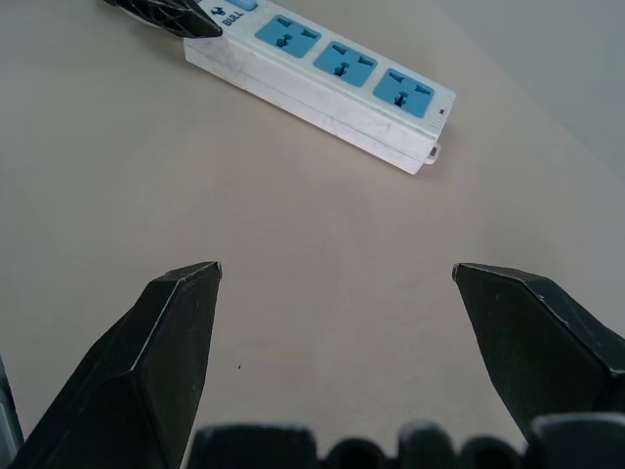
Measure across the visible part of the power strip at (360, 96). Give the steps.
True span ≈ 15.0 cm
Endpoints: (222, 27), (438, 135)
Apparent span = √((438 − 222)² + (135 − 27)²) = 241 px
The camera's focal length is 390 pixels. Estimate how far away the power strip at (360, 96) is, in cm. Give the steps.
Distance from the camera = focal length × true span / apparent span = 390 × 15.0 / 241 = 24.3 cm
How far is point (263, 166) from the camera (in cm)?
24.3
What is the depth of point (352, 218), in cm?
23.7
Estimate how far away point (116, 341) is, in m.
0.063
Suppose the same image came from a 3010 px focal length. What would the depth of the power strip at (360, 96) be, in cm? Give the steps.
Distance from the camera = focal length × true span / apparent span = 3010 × 15.0 / 241 = 187.3 cm
